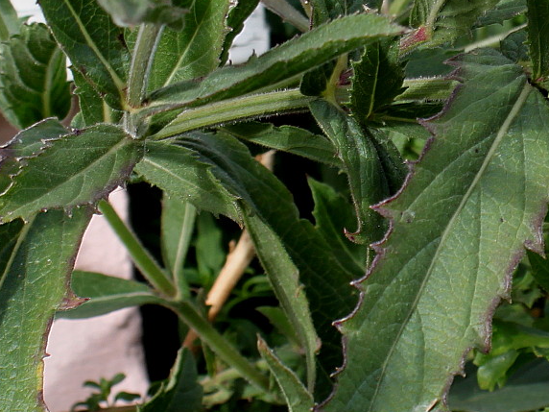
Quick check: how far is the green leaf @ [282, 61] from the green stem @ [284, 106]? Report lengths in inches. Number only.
1.5
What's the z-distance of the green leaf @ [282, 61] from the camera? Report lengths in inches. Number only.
9.1
